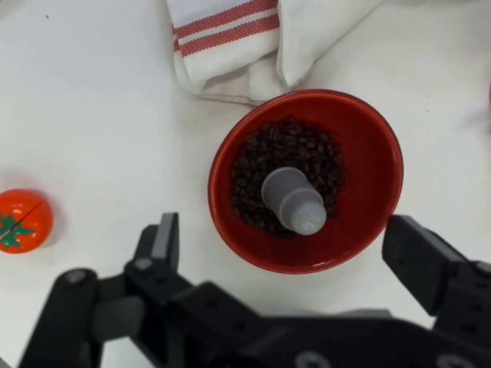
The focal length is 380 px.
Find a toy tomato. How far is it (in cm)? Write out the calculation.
Pixel: (17, 220)
Endpoints: (17, 189), (17, 253)
Apparent size = 253 − 189 = 64 px
True size ≈ 5.8 cm
Distance = focal length × true size ÷ apparent size = 380 × 5.8 ÷ 64 = 34.4 cm
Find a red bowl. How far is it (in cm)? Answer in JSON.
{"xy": [303, 254], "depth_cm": 35.4}
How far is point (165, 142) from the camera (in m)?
0.352
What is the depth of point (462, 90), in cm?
35.2
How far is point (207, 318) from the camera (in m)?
0.086
